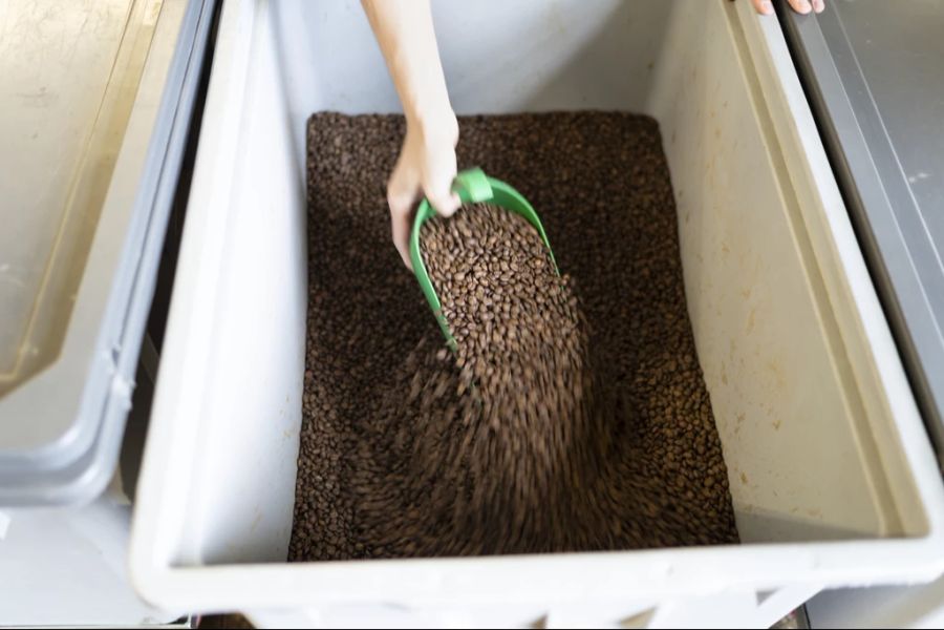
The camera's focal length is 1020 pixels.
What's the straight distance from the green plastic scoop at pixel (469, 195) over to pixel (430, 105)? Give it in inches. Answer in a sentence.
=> A straight line from the green plastic scoop at pixel (469, 195) to pixel (430, 105) would be 4.1 inches long.
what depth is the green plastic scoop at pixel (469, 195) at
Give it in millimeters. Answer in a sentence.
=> Along the camera's viewing axis, the green plastic scoop at pixel (469, 195) is 1036 millimeters out.
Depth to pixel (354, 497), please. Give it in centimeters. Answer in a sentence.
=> The depth of pixel (354, 497) is 107.2 centimeters.
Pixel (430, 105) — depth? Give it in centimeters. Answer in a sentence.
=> Pixel (430, 105) has a depth from the camera of 98.2 centimeters.
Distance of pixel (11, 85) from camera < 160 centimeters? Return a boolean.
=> True
